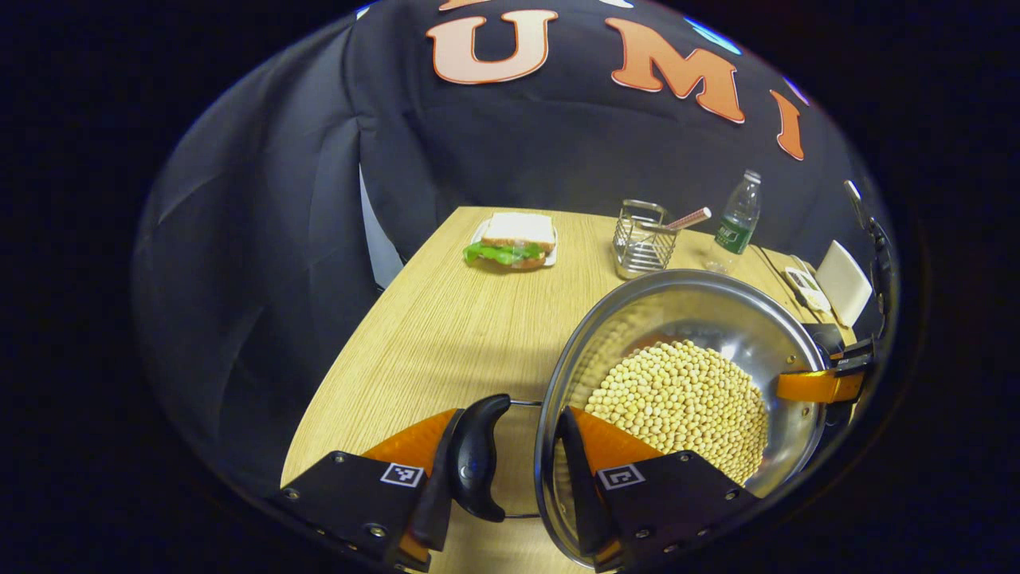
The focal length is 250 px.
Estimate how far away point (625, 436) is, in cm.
9.1
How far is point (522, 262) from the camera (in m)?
0.322
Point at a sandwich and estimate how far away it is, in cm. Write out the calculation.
Position in the image: (519, 237)
Endpoints: (480, 238), (554, 242)
Apparent span = sqrt((554 - 480)**2 + (242 - 238)**2) = 74 px
Physical span ~ 9.9 cm
Depth = focal length * physical span / apparent span = 250 * 9.9 / 74 = 33.4 cm
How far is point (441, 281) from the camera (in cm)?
32.9
